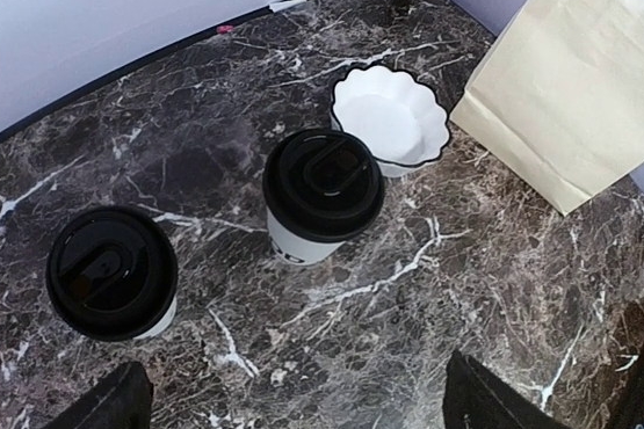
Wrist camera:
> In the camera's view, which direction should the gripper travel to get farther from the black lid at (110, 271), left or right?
Right
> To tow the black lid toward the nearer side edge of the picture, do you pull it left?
Yes
